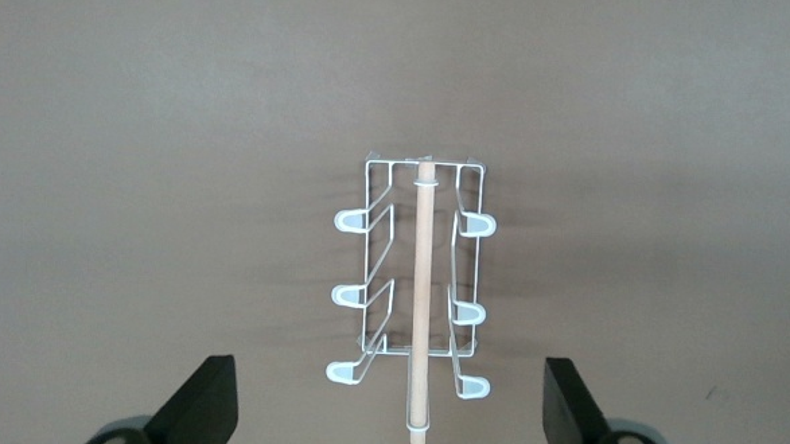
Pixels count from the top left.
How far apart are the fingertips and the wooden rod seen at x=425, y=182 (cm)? The wooden rod seen at x=425, y=182 is 26.6 cm away.
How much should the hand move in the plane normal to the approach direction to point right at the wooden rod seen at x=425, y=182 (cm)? Move the gripper 1.2 cm to the right and 4.7 cm up.
